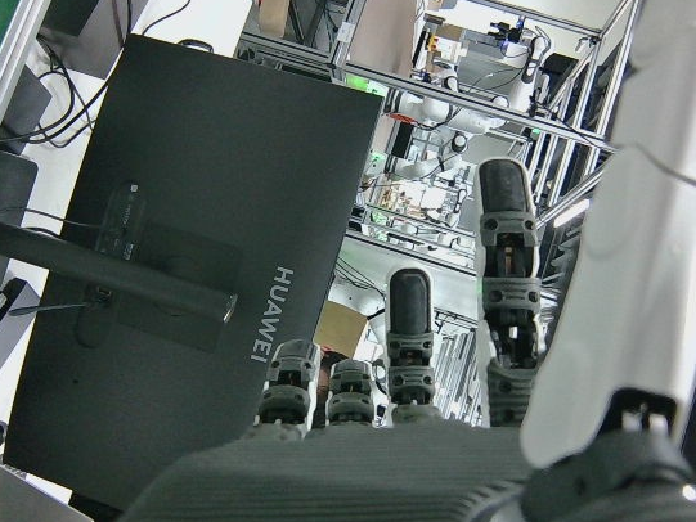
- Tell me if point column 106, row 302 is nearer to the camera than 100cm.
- yep
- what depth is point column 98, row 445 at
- 67cm
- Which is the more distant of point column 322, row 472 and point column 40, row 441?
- point column 40, row 441
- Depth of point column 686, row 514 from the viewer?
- 6cm
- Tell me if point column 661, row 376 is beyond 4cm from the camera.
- yep
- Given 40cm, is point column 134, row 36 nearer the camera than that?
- nope
